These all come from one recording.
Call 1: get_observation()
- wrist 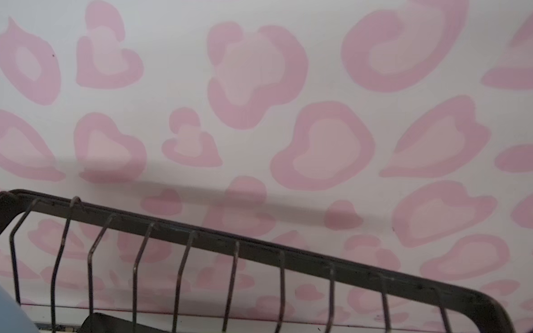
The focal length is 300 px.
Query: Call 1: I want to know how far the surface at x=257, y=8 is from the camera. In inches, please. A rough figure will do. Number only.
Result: 7
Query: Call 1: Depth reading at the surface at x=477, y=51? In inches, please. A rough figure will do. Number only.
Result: 8
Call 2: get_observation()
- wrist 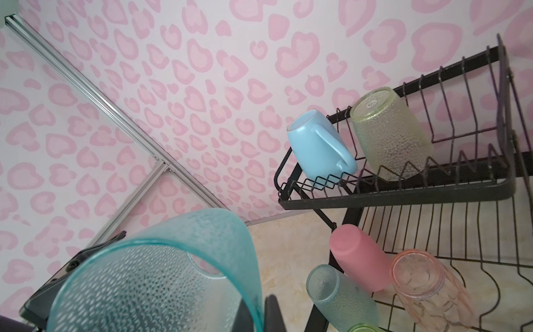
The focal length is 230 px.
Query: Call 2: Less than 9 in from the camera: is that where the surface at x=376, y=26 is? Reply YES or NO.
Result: NO
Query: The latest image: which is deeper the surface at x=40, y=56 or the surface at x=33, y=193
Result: surface at x=40, y=56
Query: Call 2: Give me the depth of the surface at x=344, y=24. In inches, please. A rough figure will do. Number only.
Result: 17
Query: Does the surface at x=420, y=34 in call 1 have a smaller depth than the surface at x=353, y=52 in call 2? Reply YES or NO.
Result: YES
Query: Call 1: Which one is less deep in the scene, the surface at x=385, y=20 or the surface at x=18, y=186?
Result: surface at x=385, y=20
